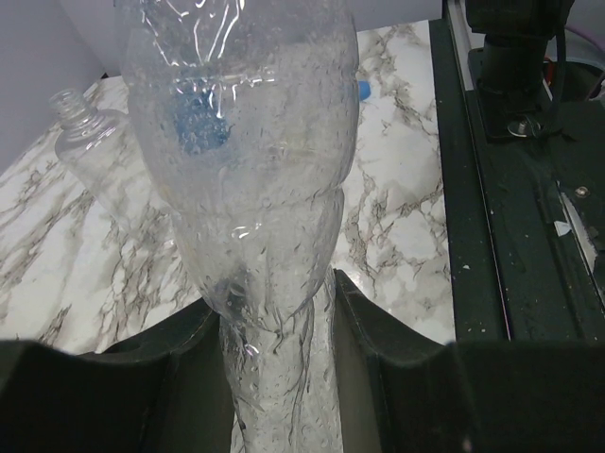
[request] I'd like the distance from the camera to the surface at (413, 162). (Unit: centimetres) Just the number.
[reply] 40.1
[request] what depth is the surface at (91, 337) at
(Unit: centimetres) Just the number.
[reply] 35.2
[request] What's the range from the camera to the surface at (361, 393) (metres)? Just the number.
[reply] 0.062
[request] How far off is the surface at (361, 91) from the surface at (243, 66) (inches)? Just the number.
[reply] 18.3
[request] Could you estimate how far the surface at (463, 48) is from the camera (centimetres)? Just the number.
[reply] 53.1
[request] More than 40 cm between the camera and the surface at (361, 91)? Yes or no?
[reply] yes
